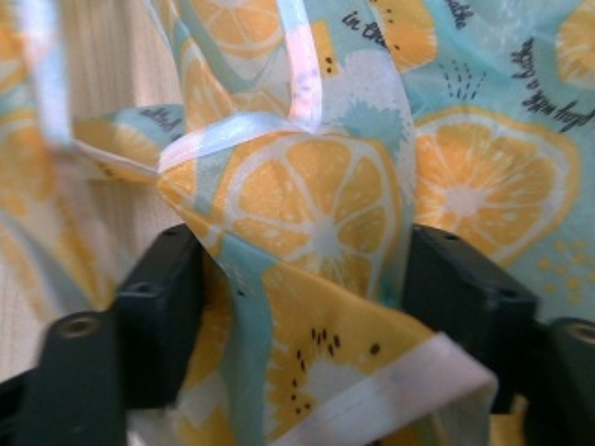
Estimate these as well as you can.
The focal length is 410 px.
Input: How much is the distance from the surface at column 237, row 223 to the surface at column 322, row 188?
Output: The real-world distance between the surface at column 237, row 223 and the surface at column 322, row 188 is approximately 1.9 cm.
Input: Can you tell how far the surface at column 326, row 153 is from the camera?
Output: The depth at the surface at column 326, row 153 is 8.4 cm.
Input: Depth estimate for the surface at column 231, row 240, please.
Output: The depth at the surface at column 231, row 240 is 7.7 cm.
